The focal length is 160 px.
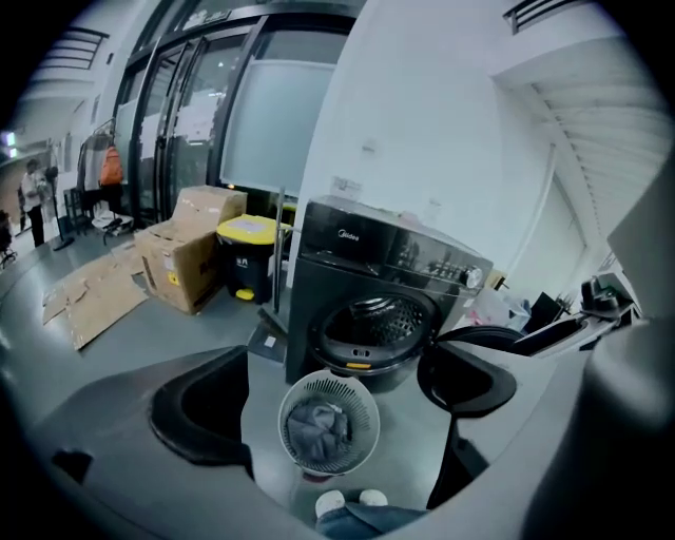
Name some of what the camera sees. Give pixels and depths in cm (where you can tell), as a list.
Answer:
- basket (329, 424)
- drum (381, 317): 75.2 cm

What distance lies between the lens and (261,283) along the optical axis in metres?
1.009

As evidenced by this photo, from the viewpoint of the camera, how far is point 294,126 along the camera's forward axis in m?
1.027

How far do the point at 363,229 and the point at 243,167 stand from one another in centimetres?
154.3

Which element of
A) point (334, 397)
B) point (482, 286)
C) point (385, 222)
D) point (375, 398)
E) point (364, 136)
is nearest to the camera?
point (385, 222)

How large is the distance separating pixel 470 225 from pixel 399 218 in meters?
1.064

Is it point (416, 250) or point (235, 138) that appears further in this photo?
point (235, 138)

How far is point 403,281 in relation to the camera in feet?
1.272

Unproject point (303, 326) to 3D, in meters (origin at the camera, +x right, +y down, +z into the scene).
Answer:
(-0.122, 0.177, 0.476)

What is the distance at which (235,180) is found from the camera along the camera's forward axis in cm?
123.8

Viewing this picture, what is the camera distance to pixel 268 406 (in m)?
0.570

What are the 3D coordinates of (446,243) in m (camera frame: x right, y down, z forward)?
(0.257, -0.067, 0.351)

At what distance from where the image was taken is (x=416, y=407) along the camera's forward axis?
0.694 metres

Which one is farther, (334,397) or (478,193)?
(478,193)

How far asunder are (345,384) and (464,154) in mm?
1640

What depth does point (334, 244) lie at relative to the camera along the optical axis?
1.152 ft

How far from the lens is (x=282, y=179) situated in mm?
1265

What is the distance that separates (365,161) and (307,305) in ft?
3.245
